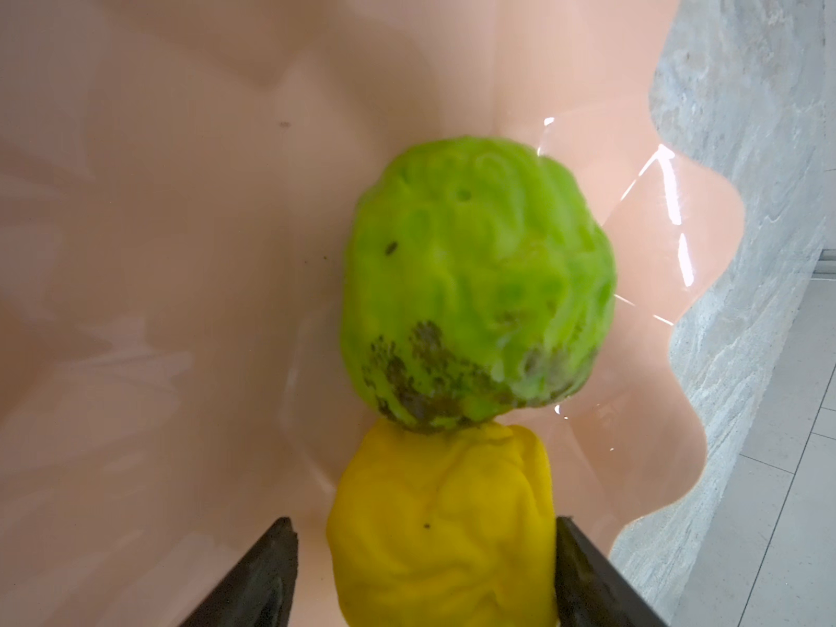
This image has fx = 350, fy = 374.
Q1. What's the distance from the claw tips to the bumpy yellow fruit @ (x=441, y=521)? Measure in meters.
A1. 0.023 meters

